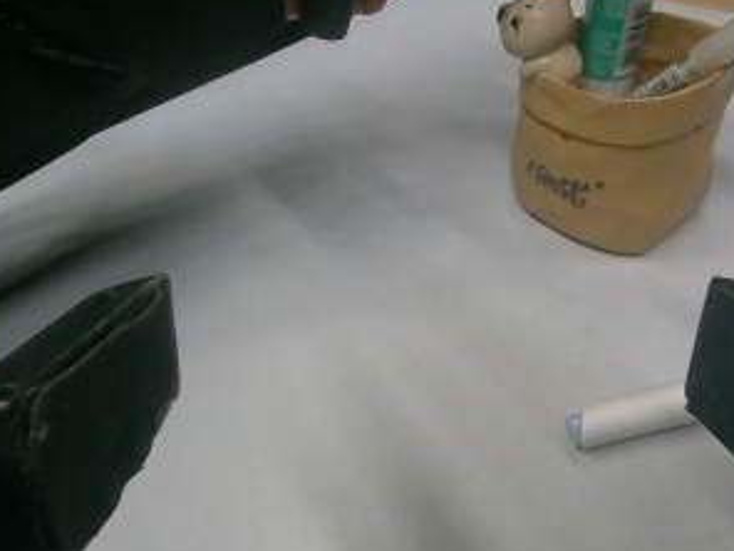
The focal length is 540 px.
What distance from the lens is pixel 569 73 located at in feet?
0.673

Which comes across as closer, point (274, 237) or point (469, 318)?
point (469, 318)

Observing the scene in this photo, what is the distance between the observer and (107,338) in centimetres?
7.1

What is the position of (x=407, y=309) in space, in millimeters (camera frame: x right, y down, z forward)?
(18, 15, 243)

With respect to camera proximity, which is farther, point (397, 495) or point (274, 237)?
point (274, 237)

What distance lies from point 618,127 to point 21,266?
34.7 centimetres

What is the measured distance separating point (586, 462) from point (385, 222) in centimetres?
15.7

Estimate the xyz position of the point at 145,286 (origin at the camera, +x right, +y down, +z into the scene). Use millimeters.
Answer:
(-34, 2, 83)

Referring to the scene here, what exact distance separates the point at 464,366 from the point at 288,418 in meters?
0.073

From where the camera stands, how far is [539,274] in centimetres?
23.8

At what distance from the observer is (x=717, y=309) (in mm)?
80

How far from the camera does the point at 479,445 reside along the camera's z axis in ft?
0.624

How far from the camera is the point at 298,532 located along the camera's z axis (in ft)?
0.606

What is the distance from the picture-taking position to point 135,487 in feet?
0.695

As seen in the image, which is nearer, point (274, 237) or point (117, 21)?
point (117, 21)

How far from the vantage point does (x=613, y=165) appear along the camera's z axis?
202 mm

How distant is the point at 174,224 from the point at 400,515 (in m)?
0.231

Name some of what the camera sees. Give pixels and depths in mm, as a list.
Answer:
- holder [611, 157]: 201 mm
- white pen [631, 415]: 173 mm
